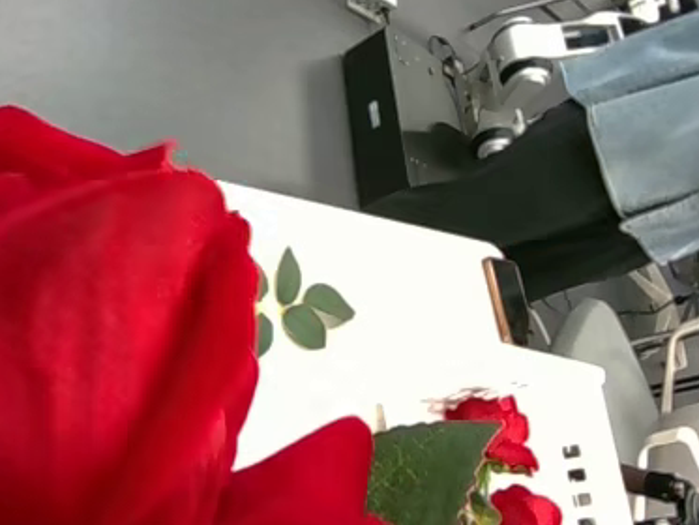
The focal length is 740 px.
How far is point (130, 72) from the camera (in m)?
1.653
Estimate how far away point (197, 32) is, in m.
1.887
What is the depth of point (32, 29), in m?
1.487
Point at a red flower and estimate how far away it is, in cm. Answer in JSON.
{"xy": [523, 516], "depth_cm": 69.1}
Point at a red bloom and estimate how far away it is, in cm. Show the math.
Pixel: (516, 458)
Edges: (470, 398), (537, 466)
Apparent size = √((537 - 470)² + (466 - 398)²) = 95 px
Physical size ≈ 9.2 cm
Distance from the camera = focal length · physical size / apparent size = 740 · 9.2 / 95 = 71.7 cm
